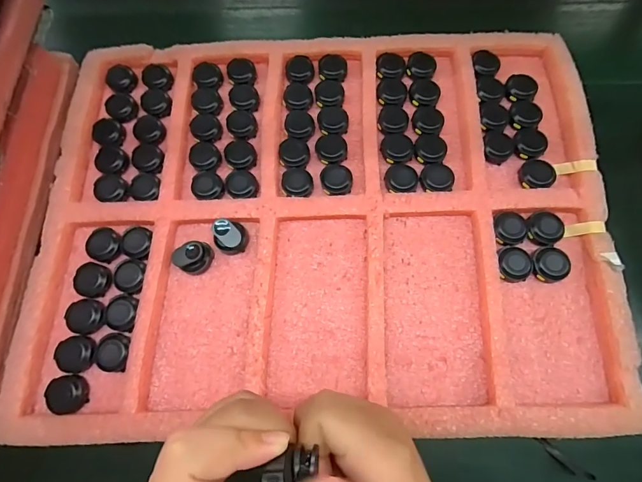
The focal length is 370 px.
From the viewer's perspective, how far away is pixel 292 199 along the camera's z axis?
33.9 cm

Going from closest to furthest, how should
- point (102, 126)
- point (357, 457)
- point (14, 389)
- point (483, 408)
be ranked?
point (357, 457) < point (483, 408) < point (14, 389) < point (102, 126)

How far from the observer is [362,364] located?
305mm

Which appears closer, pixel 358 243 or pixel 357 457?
pixel 357 457

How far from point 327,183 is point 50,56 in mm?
303

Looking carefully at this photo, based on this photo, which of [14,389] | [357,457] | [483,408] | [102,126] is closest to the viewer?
[357,457]

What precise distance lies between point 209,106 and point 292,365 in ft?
0.86

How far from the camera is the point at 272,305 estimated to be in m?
0.33

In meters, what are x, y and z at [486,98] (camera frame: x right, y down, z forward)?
(0.165, -0.141, 0.362)

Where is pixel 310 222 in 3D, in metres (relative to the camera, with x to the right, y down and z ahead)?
(-0.009, -0.017, 0.344)

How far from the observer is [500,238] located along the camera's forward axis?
12.65 inches

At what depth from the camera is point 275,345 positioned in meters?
0.31

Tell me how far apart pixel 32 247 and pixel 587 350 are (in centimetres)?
49.5

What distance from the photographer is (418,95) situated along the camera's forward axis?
14.40 inches

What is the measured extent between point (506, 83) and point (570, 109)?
64 mm

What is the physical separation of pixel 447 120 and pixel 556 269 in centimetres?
17.2

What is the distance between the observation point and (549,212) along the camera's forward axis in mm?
322

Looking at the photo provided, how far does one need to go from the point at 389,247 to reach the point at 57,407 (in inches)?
12.00

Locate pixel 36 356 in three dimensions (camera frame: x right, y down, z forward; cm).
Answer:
(-23.7, 9.7, 31.6)

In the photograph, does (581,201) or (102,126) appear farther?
(102,126)

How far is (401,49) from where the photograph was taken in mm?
381

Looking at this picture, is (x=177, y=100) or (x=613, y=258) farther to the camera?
(x=177, y=100)

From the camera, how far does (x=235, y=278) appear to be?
13.19 inches
